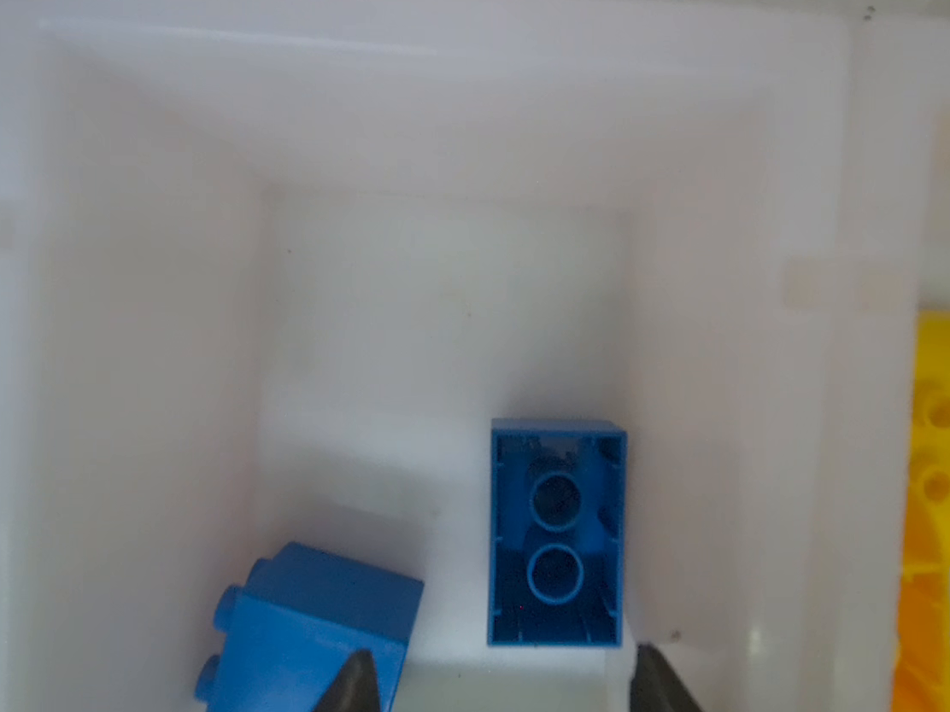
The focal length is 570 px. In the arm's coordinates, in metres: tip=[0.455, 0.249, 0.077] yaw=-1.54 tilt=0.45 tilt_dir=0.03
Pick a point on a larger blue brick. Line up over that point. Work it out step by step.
Larger blue brick: pixel (557, 459)
Going straight down, the gripper lands at: (510, 570)
Error right in the image ~ 0.011 m
Error up in the image ~ 0.025 m
Image right, in the arm's axes = (cos(yaw), sin(yaw)) = (cos(-1.54), sin(-1.54)) = (0.031, -1.000)
Image up, in the arm's axes = (-sin(yaw), cos(yaw)) = (1.000, 0.031)
Move = error right * image right + error up * image up = 0.011 * (0.031, -1.000) + 0.025 * (1.000, 0.031) = (0.025, -0.010) m
New position = tip + move = (0.455, 0.249) + (0.025, -0.010) = (0.480, 0.239) m
Distance to move = sqrt(0.025**2 + (-0.010)**2) = 0.027 m
Lined up before moving (within 0.02 m)? 0.027 >= 0.02, so no
